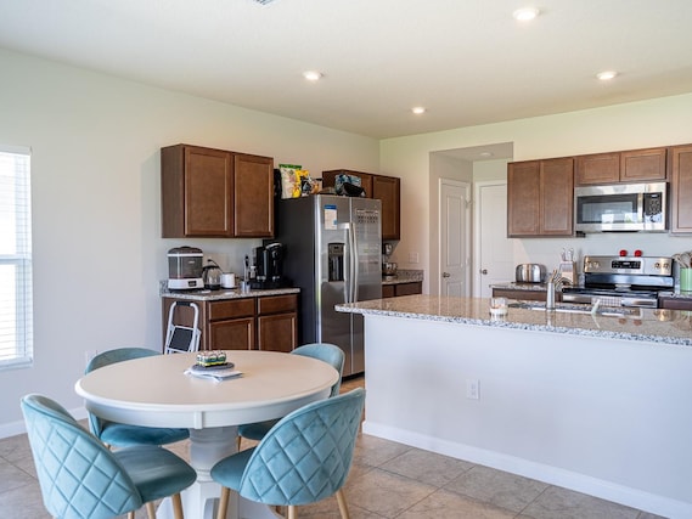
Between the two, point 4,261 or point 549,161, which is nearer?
point 4,261

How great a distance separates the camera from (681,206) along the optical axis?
4.43m

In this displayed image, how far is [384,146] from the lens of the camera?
22.2 feet

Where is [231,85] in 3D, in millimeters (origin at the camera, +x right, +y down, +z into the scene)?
(-916, -1396, 4441)

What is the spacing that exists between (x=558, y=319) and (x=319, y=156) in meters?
3.68

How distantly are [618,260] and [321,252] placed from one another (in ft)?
8.93

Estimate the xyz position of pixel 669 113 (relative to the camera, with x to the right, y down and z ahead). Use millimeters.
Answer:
(2823, -1274, 4740)

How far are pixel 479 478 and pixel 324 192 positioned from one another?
306 centimetres

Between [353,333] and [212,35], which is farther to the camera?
[353,333]

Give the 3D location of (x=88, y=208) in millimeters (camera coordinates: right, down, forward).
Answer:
(-1906, -378, 4120)

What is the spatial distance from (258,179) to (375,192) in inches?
66.4

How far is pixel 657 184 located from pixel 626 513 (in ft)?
9.78

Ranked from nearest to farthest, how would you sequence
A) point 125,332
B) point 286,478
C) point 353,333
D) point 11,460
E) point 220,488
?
point 286,478, point 220,488, point 11,460, point 125,332, point 353,333

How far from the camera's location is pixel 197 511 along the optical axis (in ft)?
7.39

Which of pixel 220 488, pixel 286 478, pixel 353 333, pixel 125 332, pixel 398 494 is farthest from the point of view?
pixel 353 333

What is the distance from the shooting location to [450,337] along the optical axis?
10.8 feet

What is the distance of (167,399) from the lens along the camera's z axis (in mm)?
1955

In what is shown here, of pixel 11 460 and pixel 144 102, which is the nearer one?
pixel 11 460

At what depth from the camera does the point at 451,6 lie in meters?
2.98

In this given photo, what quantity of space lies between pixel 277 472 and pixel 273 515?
75 centimetres

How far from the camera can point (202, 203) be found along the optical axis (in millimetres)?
4430

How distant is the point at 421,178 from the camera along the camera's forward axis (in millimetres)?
6438

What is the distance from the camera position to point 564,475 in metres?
2.84
